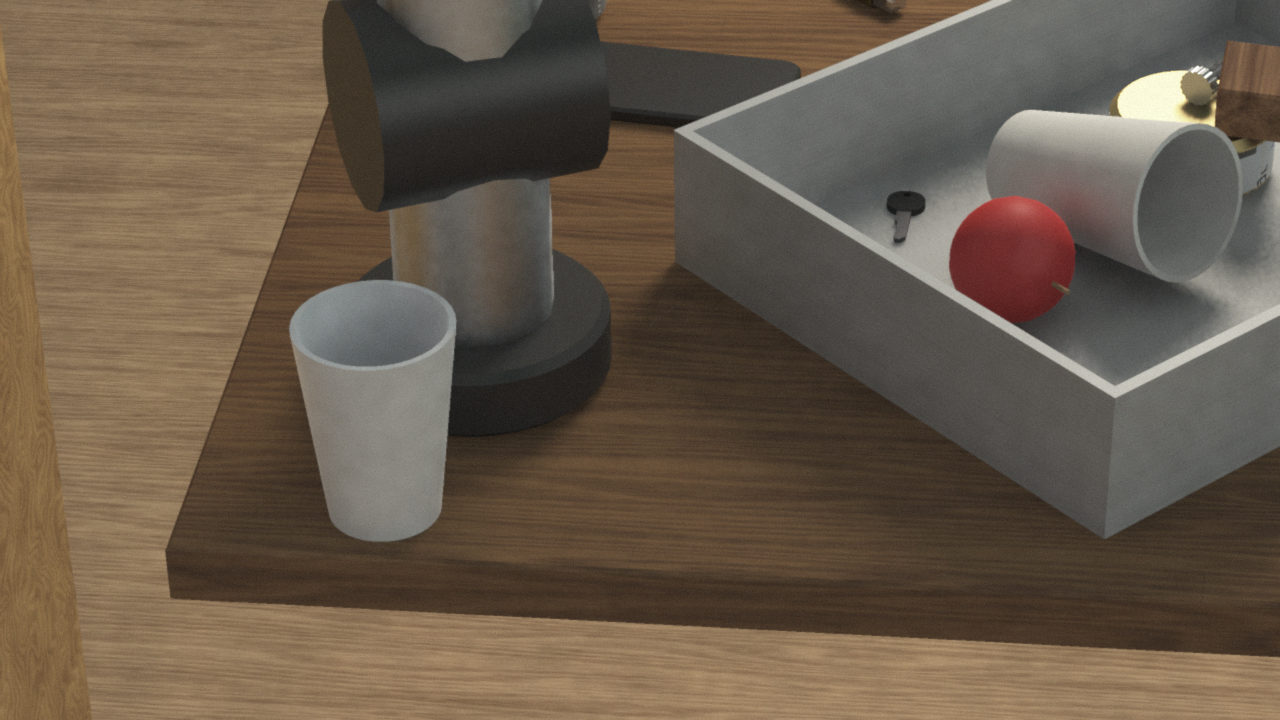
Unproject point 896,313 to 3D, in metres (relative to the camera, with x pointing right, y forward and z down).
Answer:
(0.117, 1.556, -0.021)

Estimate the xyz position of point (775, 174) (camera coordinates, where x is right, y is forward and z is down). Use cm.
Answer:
(6.8, 170.0, -9.3)

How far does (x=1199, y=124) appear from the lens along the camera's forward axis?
161.9 centimetres

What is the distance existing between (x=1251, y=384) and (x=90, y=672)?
1.25 meters

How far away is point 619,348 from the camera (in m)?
1.62

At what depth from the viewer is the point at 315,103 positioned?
10.696ft

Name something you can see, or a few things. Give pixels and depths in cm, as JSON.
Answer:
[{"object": "bolt", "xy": [1201, 83], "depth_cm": 172.9}, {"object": "cup", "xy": [1109, 181], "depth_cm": 161.7}]

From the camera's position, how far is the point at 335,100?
1547 millimetres

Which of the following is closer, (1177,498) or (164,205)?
(1177,498)

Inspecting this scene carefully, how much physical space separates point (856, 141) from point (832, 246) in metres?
0.16

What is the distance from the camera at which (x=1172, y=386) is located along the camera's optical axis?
58.08 inches

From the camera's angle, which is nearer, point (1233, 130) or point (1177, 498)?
point (1177, 498)

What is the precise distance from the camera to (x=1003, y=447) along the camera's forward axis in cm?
152.8

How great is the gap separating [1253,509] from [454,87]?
1.312 feet

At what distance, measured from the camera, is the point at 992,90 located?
177.9 cm

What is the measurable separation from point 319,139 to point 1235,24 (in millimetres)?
512

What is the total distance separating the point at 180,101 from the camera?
3.27 metres

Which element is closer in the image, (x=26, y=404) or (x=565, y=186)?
(x=565, y=186)
